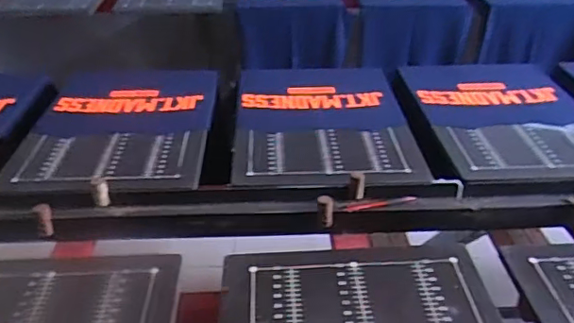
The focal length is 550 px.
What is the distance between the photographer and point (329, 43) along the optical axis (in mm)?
2041

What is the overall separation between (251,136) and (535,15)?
51.09 inches

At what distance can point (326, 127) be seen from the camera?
125.5 cm

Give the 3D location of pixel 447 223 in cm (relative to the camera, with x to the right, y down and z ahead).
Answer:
(26.9, 10.3, 92.9)

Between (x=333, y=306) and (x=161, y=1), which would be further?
(x=161, y=1)

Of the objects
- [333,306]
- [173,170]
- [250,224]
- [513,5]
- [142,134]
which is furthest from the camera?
[513,5]

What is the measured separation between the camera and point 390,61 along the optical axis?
1.91 m

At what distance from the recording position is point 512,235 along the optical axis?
3.615 feet

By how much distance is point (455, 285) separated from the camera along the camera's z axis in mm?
821

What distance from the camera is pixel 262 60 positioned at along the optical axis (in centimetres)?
202.8

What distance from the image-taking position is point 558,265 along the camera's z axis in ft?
2.85

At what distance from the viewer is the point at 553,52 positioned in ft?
6.44

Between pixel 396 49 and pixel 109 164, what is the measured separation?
1137 millimetres

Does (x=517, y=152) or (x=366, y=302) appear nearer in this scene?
(x=366, y=302)

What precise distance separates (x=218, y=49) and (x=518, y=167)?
127.9 cm

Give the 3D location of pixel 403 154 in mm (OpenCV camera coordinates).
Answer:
(239, -15, 1138)

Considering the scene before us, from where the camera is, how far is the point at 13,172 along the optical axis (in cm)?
109.0

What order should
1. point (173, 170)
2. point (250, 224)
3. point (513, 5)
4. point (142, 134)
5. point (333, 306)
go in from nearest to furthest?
point (333, 306) < point (250, 224) < point (173, 170) < point (142, 134) < point (513, 5)

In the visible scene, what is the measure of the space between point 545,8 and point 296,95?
109.5cm

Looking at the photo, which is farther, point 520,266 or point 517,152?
point 517,152

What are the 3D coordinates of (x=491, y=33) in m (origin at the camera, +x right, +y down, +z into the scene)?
(0.715, -0.448, 1.942)

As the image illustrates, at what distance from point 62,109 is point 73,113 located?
32 millimetres

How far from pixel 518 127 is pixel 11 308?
3.434 feet
